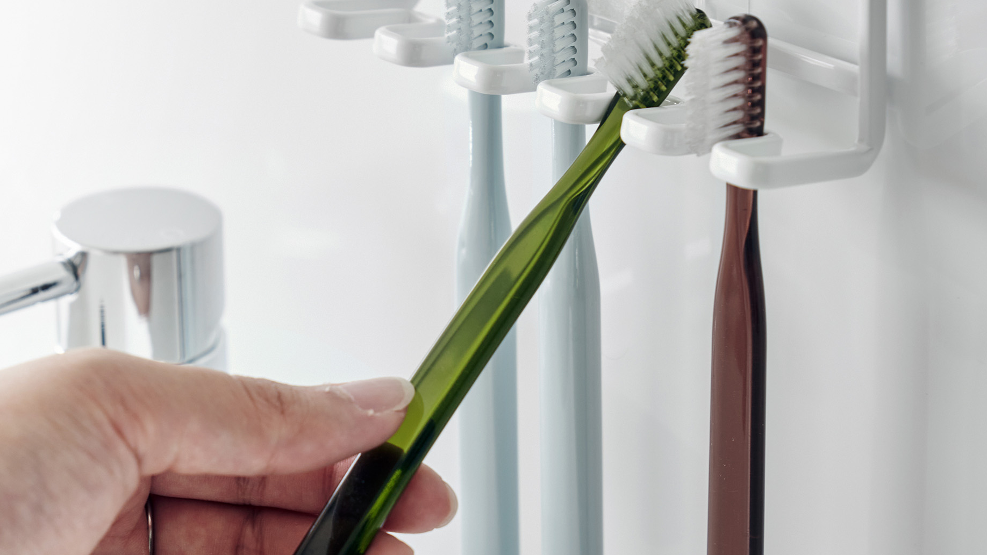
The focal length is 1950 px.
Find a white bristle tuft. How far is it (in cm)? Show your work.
Location: (716, 86)
Edges: (706, 152), (723, 24)
Span in pixels = sqrt((723 - 706)^2 + (152 - 24)^2) = 129 px
Physical span ≈ 2.5 cm
Distance = focal length * physical span / span in pixels = 1950 * 2.5 / 129 = 37.8 cm
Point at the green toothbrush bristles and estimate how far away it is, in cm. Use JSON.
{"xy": [652, 45], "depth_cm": 38.8}
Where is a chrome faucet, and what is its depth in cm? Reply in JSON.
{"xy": [93, 285], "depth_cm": 53.4}
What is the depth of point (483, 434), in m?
0.463
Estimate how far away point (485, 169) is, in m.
0.446
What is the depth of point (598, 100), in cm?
39.4
